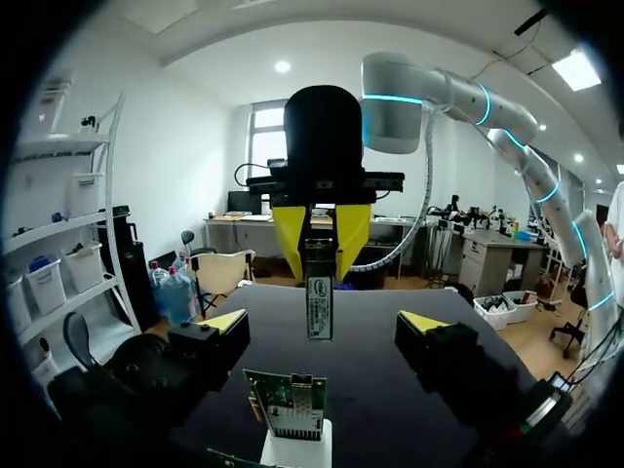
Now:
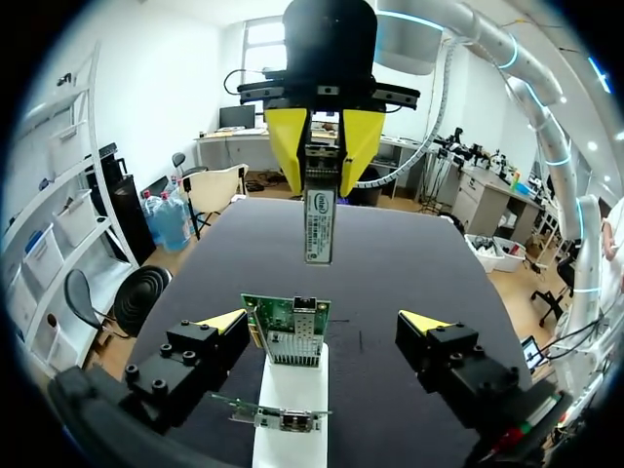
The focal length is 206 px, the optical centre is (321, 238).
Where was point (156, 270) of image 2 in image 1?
[159, 339]
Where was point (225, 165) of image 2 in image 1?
[233, 249]
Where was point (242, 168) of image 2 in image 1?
[249, 254]
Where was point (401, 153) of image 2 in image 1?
[402, 232]
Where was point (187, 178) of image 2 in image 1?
[195, 258]
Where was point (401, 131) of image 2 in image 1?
[401, 209]
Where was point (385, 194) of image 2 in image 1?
[391, 275]
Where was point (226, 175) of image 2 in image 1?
[234, 259]
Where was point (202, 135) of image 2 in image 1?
[211, 216]
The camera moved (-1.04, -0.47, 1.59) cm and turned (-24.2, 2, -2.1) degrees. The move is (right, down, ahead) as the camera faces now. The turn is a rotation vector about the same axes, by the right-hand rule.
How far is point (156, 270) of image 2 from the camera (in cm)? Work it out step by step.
Same point in image 1: (159, 339)
Lens distortion: too large to triangulate
Depth by eye ≈ 60.3 cm
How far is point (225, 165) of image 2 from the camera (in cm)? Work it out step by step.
Same point in image 1: (233, 249)
Lens distortion: too large to triangulate
Depth by eye ≈ 277.3 cm
